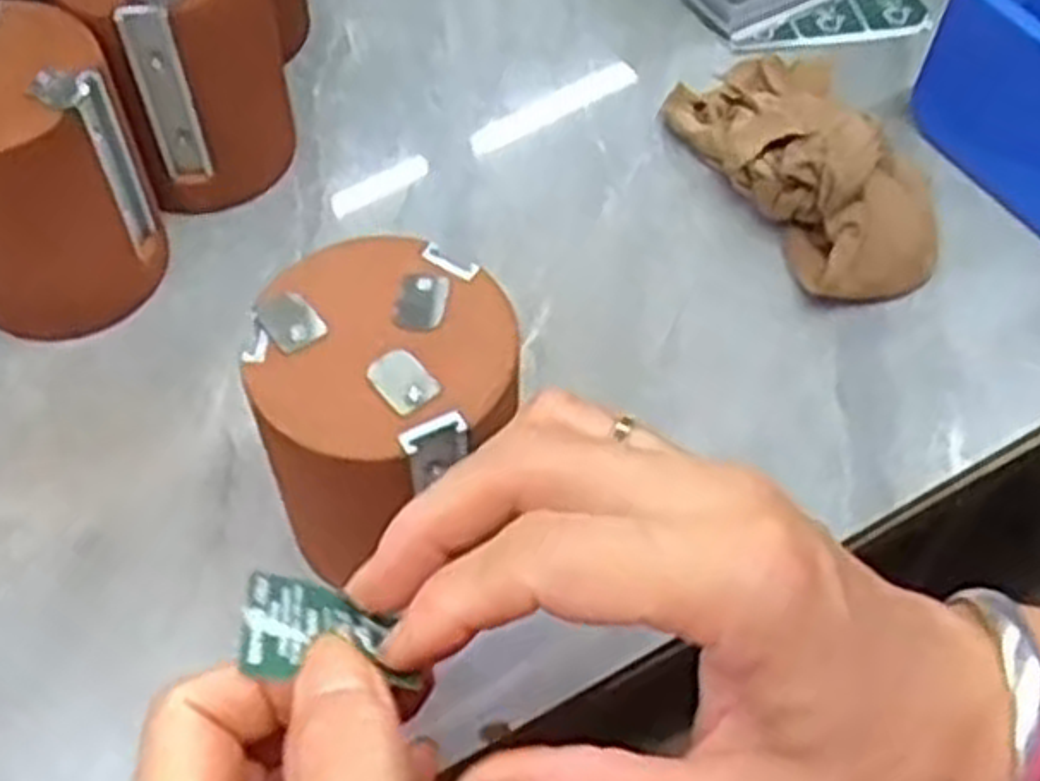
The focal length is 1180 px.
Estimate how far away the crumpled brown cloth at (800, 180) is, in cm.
49.4
